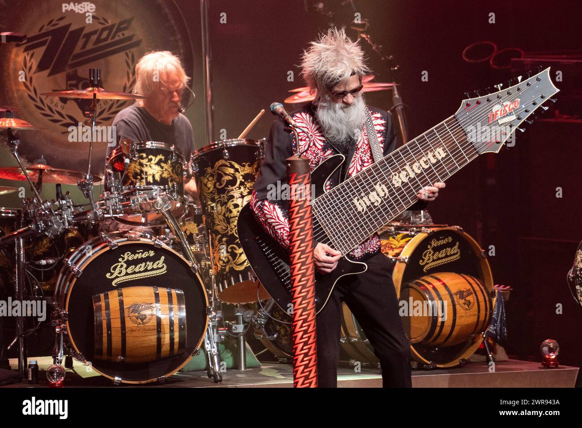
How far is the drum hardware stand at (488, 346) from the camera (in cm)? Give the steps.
Edge pixels: (486, 331), (492, 364)
Real size across the line of sight: about 28.7 cm
Size in pixels = sqrt((492 - 486)^2 + (364 - 331)^2) = 34 px
Focal length: about 680 px
Depth = focal length * real size / size in pixels = 680 * 28.7 / 34 = 574.0 cm
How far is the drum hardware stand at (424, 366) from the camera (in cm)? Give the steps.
Edge pixels: (411, 364), (437, 366)
Real size across the line of sight: about 21.3 cm
Size in pixels = sqrt((437 - 411)^2 + (366 - 364)^2) = 26 px
Depth = focal length * real size / size in pixels = 680 * 21.3 / 26 = 557.1 cm
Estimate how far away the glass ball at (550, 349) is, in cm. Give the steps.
Edge pixels: (549, 338), (549, 358)
Real size across the line of sight: about 16.6 cm
Size in pixels = 358 - 338 = 20 px
Depth = focal length * real size / size in pixels = 680 * 16.6 / 20 = 564.4 cm
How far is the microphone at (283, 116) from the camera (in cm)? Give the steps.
Edge pixels: (273, 102), (291, 127)
Real size across the line of sight: about 13.0 cm
Size in pixels = sqrt((291 - 273)^2 + (127 - 102)^2) = 31 px
Depth = focal length * real size / size in pixels = 680 * 13.0 / 31 = 285.2 cm
